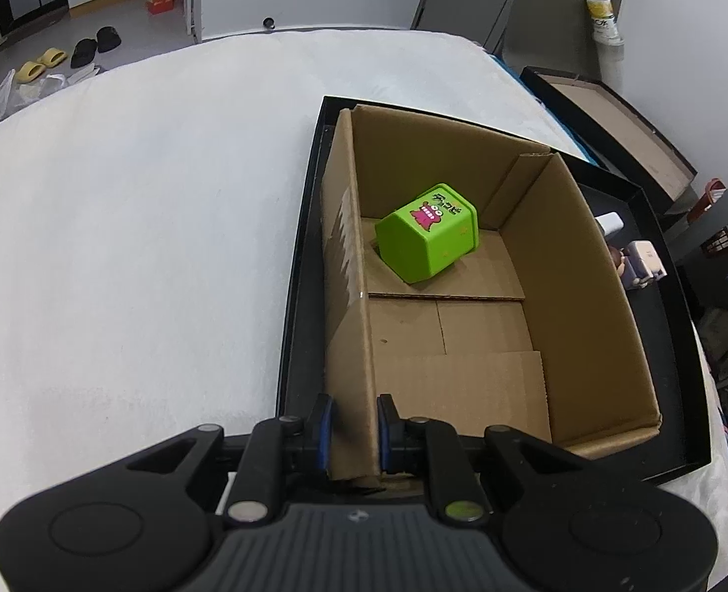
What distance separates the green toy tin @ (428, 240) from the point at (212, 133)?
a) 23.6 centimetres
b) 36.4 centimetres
a
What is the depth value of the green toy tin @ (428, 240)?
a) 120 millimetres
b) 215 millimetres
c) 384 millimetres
b
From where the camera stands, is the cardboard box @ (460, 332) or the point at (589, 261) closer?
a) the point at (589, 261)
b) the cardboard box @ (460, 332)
a
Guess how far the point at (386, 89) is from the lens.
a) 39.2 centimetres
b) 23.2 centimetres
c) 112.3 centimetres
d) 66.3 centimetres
a
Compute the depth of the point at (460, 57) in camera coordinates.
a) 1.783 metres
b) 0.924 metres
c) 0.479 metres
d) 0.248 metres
c
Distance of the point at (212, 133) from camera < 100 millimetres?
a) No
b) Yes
a
